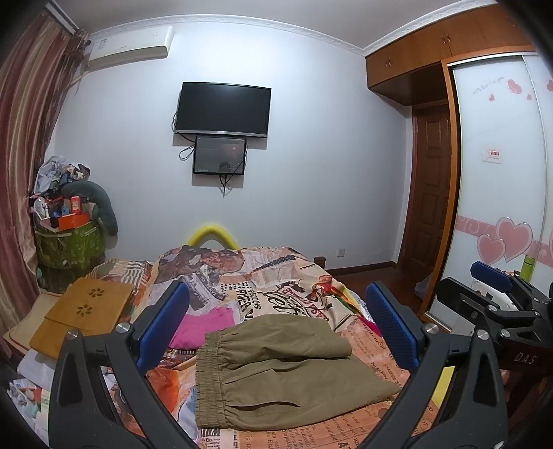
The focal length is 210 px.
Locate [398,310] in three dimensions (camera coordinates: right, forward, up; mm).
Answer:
(54, 78, -40)

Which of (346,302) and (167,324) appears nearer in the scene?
(167,324)

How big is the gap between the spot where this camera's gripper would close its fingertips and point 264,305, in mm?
576

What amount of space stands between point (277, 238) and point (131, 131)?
62.63 inches

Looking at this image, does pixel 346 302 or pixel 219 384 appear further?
pixel 346 302

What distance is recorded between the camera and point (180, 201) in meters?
1.574

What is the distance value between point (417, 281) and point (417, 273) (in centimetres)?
9.7

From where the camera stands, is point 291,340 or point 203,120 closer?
point 291,340

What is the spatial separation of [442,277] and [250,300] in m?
1.383

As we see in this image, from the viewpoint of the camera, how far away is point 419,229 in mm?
2022

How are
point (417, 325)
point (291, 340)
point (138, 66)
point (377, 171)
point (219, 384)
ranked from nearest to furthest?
1. point (417, 325)
2. point (219, 384)
3. point (291, 340)
4. point (138, 66)
5. point (377, 171)

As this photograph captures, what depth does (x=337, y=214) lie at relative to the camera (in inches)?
79.20

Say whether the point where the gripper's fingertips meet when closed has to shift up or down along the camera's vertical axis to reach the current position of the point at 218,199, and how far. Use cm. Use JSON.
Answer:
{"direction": "up", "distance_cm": 21.6}

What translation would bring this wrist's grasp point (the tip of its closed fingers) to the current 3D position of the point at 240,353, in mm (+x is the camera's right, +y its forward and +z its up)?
(-81, 270, -255)

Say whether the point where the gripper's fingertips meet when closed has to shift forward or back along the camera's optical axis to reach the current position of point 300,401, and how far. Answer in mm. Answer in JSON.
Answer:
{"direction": "forward", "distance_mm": 137}

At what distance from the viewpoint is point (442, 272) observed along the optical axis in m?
1.163

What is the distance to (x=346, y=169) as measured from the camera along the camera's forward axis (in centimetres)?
193.1

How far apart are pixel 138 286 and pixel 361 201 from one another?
2.045 meters

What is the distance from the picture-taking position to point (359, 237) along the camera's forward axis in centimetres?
217.2

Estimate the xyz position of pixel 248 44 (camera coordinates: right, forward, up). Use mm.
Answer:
(-262, 1393, 1590)

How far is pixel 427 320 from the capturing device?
118.5 cm

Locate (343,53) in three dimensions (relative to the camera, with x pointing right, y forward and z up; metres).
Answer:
(0.702, 1.638, 1.797)

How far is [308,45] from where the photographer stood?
1.530 m

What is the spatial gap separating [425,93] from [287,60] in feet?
4.724

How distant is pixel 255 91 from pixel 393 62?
1351 millimetres

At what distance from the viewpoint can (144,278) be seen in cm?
91.3

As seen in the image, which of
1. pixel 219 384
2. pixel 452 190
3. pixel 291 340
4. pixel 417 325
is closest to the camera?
pixel 417 325
